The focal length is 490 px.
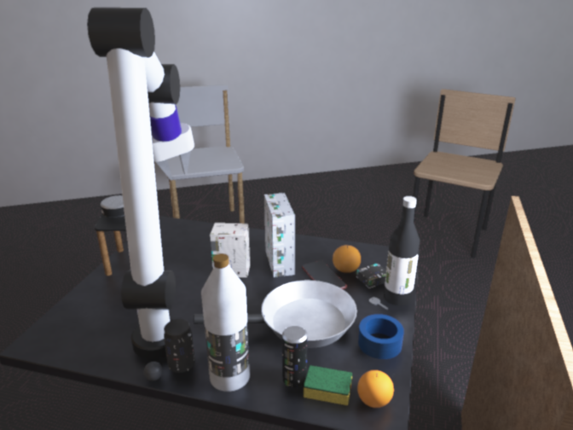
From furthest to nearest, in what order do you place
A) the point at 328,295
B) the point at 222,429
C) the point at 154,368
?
the point at 222,429 > the point at 328,295 > the point at 154,368

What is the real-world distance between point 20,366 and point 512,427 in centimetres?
114.4

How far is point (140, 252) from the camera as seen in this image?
1.04 meters

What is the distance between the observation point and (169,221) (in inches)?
68.57

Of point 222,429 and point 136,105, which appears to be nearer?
point 136,105

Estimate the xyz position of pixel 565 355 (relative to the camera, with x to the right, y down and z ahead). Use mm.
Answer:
(486, 244, 833)

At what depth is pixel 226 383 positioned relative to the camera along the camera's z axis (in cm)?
104.0

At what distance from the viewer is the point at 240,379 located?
41.27 inches

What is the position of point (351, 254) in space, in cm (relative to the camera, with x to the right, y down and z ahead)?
(19.0, 11.5, 140.8)

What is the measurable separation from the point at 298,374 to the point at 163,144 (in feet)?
2.10

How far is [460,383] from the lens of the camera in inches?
77.19

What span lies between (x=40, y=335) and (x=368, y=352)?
801mm

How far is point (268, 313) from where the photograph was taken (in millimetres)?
1244

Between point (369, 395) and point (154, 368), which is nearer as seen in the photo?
point (369, 395)

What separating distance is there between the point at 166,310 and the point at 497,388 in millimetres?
891

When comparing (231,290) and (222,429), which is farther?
(222,429)

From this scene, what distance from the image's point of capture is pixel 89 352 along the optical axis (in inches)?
45.61

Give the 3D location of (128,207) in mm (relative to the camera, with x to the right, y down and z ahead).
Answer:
(-327, -15, 1017)

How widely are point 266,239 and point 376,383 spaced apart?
645 mm

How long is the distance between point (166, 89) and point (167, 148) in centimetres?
18.6

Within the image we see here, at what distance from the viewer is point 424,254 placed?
111.66 inches

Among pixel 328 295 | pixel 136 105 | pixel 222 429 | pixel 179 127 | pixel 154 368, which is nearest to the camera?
pixel 136 105

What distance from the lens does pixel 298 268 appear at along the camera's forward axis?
1.47m
